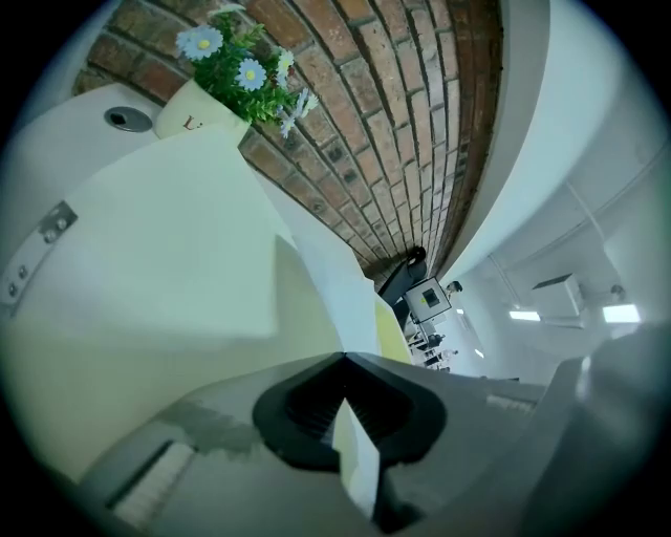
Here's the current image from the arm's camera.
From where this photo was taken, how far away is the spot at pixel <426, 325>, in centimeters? It's roughly 312.5 cm from the lens.
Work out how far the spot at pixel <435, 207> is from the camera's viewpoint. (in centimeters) The spot at pixel <435, 207> sits about 64.7 cm away.
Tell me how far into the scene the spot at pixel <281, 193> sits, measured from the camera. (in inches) Close to 13.1 in.
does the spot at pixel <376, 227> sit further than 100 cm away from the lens nope
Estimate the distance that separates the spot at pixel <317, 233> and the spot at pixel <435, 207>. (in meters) ~0.596 m
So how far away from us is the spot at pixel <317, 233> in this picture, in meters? Roughly 0.408 m.
